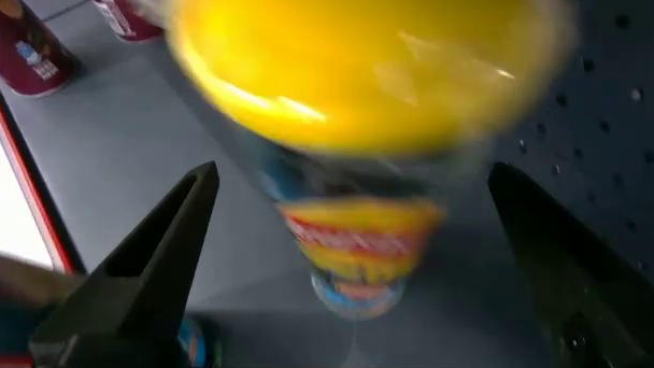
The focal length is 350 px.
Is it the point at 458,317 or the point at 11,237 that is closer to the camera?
the point at 458,317

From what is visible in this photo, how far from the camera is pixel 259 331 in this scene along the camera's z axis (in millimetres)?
231

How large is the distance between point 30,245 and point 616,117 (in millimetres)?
408

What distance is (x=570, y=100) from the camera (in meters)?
0.199

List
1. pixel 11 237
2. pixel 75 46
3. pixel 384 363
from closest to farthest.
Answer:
pixel 384 363 → pixel 11 237 → pixel 75 46

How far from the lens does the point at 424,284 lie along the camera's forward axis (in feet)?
0.790

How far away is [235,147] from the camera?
309 mm

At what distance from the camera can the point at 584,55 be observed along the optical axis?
0.181m

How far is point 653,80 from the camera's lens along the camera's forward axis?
164mm

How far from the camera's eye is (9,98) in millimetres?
354

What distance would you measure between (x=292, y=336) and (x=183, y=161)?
174 mm

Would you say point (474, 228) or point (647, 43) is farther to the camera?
point (474, 228)

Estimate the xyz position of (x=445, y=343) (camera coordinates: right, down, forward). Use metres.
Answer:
(0.075, 0.101, 0.222)

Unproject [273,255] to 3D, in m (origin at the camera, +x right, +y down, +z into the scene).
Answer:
(-0.039, 0.053, 0.257)

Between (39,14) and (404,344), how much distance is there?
549 mm

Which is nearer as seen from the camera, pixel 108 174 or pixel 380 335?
pixel 380 335

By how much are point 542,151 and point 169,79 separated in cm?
33.8

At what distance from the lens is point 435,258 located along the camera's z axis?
0.249m

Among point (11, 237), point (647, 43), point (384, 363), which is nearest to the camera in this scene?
point (647, 43)

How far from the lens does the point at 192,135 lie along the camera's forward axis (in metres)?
0.319

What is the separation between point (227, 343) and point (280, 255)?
0.067 meters

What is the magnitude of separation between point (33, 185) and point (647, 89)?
0.431 m

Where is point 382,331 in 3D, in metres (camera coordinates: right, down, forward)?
(0.035, 0.096, 0.227)
